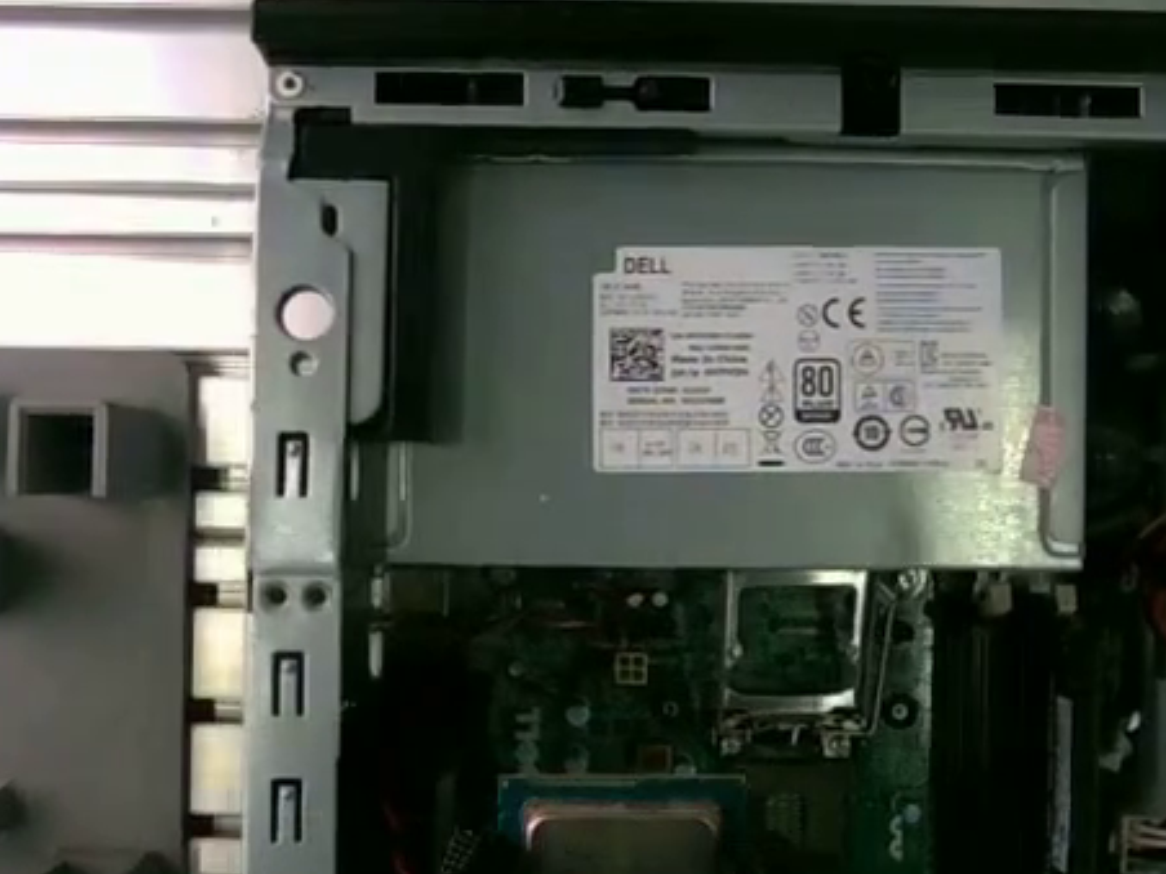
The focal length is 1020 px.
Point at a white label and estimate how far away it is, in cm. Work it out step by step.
Location: (739, 357)
Edge pixels: (594, 360), (999, 360)
Size in pixels = 999 - 594 = 405 px
Physical size ~ 7.7 cm
Depth = focal length * physical size / size in pixels = 1020 * 7.7 / 405 = 19.4 cm
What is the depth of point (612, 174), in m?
0.193
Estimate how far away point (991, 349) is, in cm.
19.3
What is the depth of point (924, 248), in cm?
19.3
